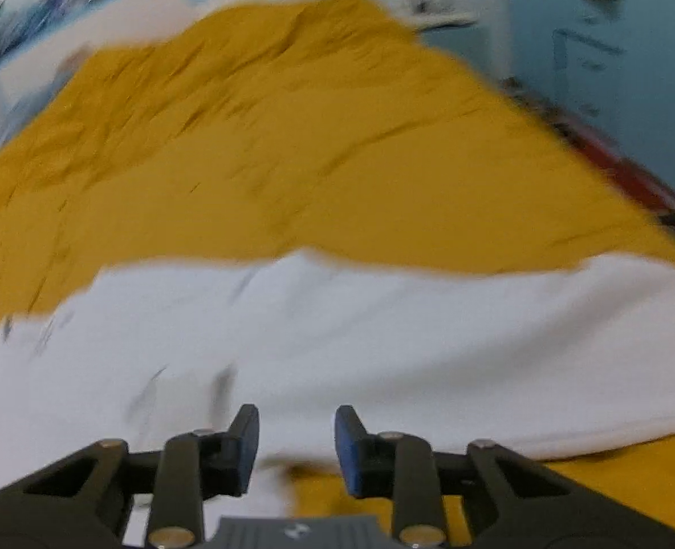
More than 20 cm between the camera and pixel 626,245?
Yep.

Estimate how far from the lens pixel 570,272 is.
26.1 cm.

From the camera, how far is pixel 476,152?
43.0 cm.

